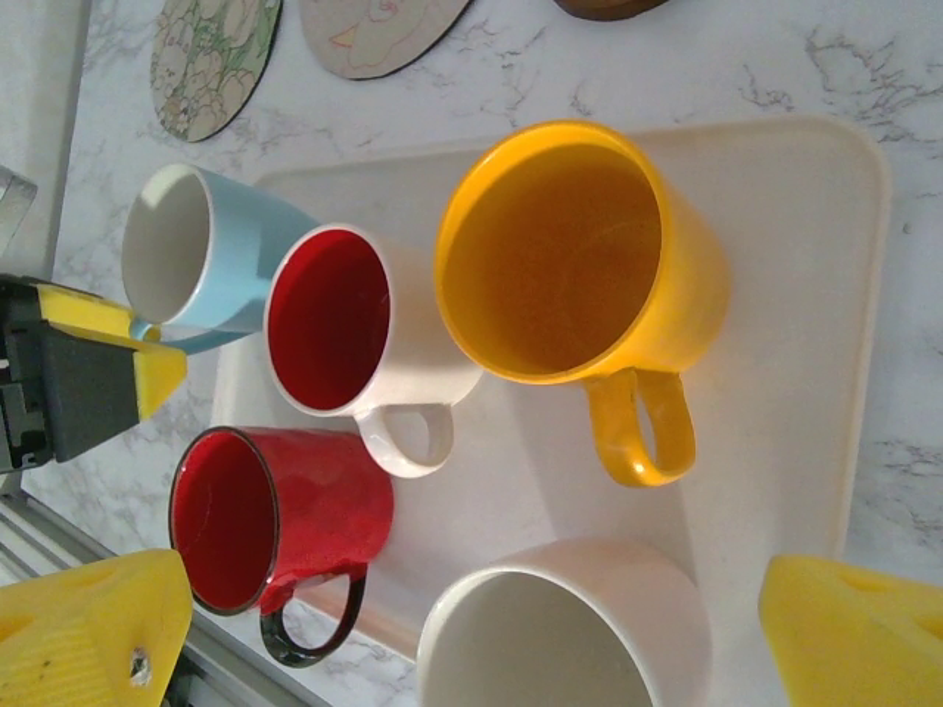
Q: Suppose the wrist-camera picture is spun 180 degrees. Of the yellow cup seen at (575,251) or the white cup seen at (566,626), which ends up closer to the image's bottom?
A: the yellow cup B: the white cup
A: A: the yellow cup
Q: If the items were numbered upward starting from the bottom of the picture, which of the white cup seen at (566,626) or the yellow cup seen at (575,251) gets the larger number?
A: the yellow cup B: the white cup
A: A: the yellow cup
